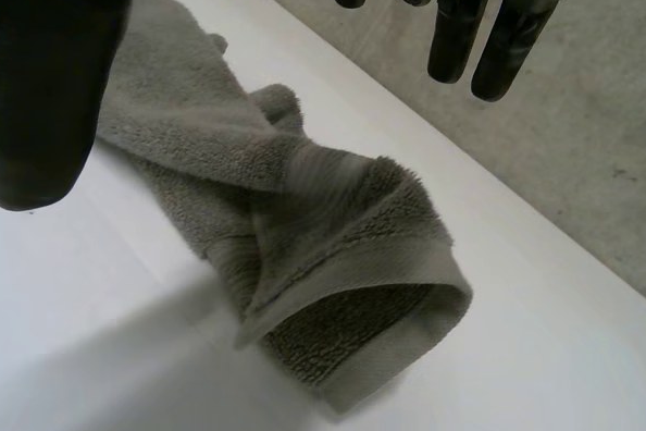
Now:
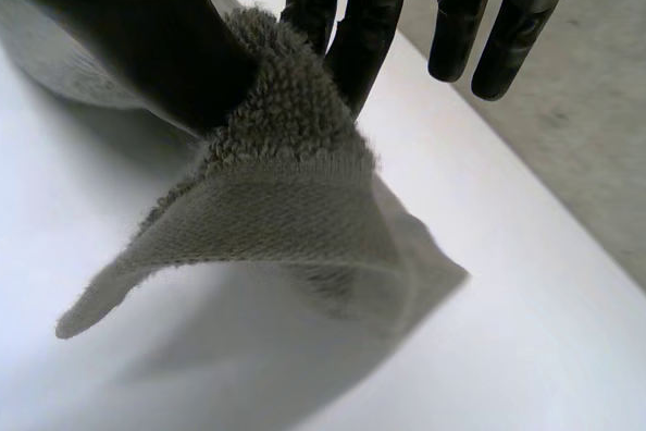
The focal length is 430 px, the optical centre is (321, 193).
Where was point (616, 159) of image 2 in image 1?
[537, 130]
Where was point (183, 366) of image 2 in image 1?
[209, 390]
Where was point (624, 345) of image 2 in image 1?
[578, 293]
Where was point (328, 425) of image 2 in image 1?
[360, 417]
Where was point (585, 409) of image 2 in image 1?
[565, 354]
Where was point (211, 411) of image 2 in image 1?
[249, 429]
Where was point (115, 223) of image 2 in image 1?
[103, 258]
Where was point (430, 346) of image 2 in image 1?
hidden
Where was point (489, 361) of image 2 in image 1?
[480, 328]
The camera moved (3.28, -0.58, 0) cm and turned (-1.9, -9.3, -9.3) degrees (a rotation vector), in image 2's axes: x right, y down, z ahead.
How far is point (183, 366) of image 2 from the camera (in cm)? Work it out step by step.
Match in image 1: (209, 390)
Lens distortion: small
Without the rotation = (209, 390) rotated by (1.9, 9.3, 9.3) degrees = (254, 353)
Shift in x = 254 - 183 = 71 px
Pixels from centre = 254 - 321 = -67 px
Depth = (focal length × move right - pixels from centre × move ahead) / shift = (430 × 3.28 - (-67) × 0) / 71 = (1410.4 - 0) / 71 = 1410.4 / 71 = 19.9 cm
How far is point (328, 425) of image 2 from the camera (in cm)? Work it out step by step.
Match in image 1: (360, 417)
Lens distortion: small
Without the rotation = (360, 417) rotated by (1.9, 9.3, 9.3) degrees = (394, 413)
Shift in x = 394 - 328 = 66 px
Pixels from centre = 394 - 321 = 73 px
Depth = (focal length × move right - pixels from centre × move ahead) / shift = (430 × 3.28 - 73 × 0) / 66 = (1410.4 - 0) / 66 = 1410.4 / 66 = 21.4 cm
